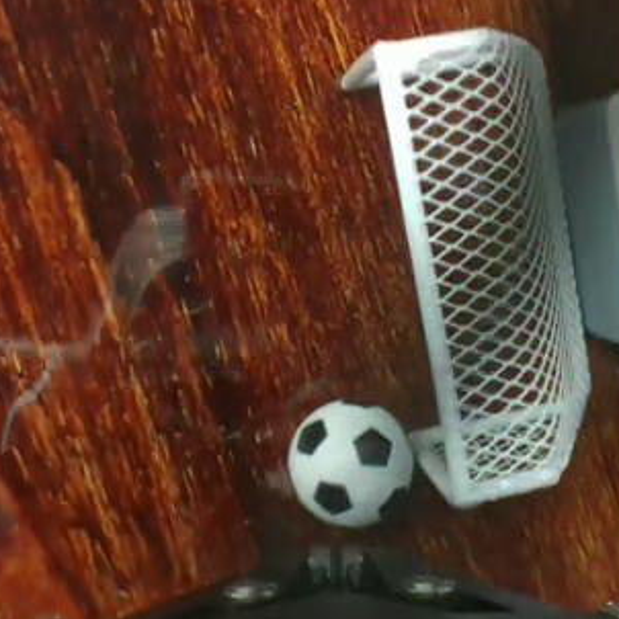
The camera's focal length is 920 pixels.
[INFO] the soccer ball grasp width: 34mm
[INFO] the soccer ball distance to camera: 249mm
